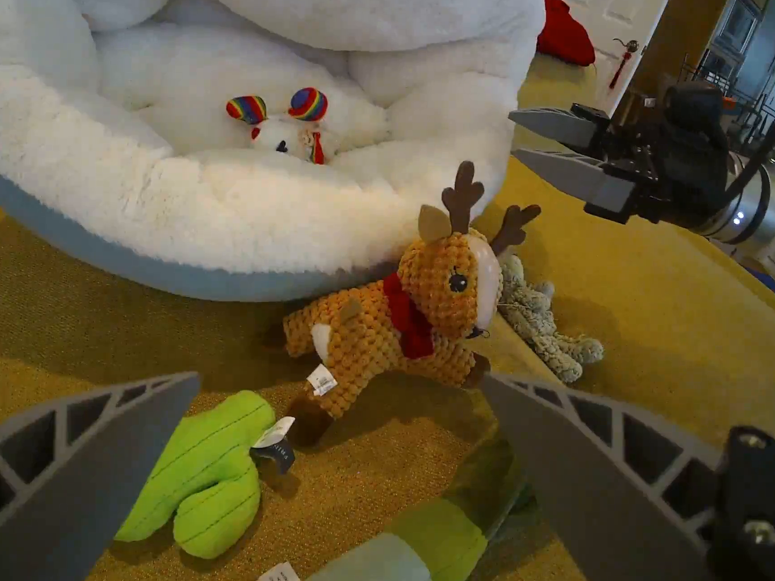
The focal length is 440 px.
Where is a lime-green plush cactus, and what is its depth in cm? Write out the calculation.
Location: (202, 480)
Endpoints: (176, 541), (259, 395)
Size in the image = √((259 - 176)² + (541 - 395)²) = 168 px
Physical size ≈ 8.7 cm
Distance = focal length · physical size / size in the image = 440 · 8.7 / 168 = 22.8 cm
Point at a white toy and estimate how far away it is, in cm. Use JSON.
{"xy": [294, 136], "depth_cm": 36.4}
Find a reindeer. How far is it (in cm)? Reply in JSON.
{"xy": [410, 322], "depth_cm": 27.9}
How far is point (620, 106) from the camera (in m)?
2.668
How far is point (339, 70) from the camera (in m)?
0.494
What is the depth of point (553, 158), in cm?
30.1
